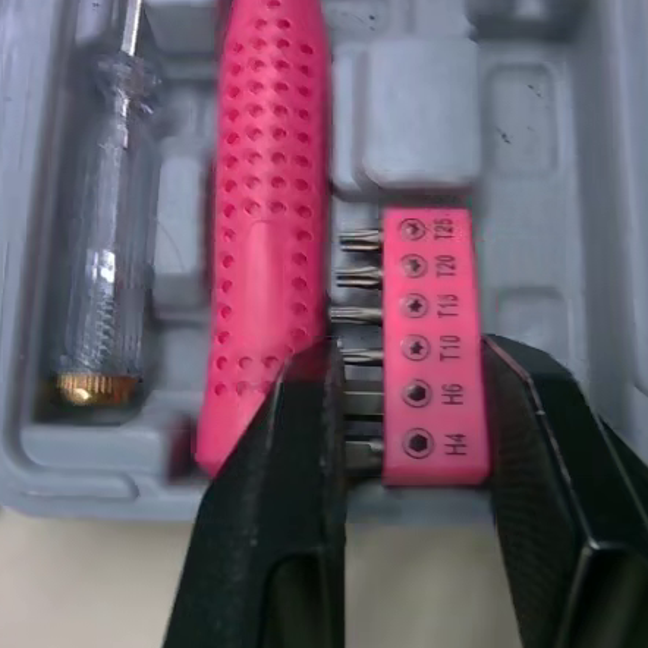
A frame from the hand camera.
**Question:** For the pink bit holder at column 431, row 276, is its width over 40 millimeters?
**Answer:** nope

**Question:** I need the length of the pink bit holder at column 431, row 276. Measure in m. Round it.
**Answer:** About 0.05 meters.

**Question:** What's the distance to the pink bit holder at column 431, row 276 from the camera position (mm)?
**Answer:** Around 97 millimeters.

